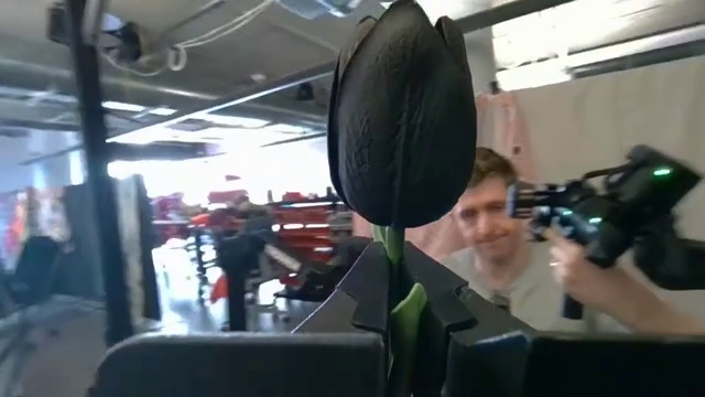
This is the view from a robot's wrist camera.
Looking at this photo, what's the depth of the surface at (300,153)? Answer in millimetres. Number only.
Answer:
4848
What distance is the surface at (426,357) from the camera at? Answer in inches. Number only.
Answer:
2.8
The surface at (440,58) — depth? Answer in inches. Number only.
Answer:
3.4
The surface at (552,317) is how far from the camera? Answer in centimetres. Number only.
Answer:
74.9
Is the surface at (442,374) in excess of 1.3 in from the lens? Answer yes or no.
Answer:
Yes.
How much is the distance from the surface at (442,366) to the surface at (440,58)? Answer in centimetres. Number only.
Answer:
6.7
